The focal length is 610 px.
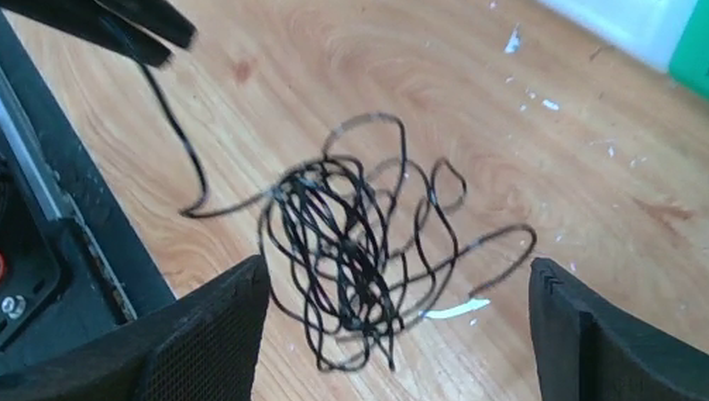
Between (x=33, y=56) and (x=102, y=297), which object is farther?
(x=33, y=56)

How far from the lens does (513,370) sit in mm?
250

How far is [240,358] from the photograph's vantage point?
0.422ft

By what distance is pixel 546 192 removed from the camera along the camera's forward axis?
0.878ft

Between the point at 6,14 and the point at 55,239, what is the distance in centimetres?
25.2

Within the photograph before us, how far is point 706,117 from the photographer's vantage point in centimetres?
24.3

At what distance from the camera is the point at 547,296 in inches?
4.82

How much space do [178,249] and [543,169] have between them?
0.21 meters

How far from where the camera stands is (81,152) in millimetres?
455

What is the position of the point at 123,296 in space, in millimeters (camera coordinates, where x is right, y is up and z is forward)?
(-137, -58, 383)

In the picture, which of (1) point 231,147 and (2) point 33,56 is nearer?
(1) point 231,147

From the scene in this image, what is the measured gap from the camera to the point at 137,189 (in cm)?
39.8

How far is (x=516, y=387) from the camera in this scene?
24.8 cm

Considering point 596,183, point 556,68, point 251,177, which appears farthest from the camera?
point 251,177

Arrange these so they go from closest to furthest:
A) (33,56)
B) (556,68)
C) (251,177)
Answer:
(556,68) < (251,177) < (33,56)

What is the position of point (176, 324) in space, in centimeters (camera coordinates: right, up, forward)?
(-2.8, -2.0, 10.3)

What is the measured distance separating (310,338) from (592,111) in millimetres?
174

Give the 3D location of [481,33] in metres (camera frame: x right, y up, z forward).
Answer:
(0.067, 0.088, 0.312)

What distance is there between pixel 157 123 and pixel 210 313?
1.063 ft

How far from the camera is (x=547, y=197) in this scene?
10.51 inches

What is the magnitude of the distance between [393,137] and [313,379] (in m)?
0.13

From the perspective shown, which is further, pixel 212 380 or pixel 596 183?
pixel 596 183

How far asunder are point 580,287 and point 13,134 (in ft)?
1.56
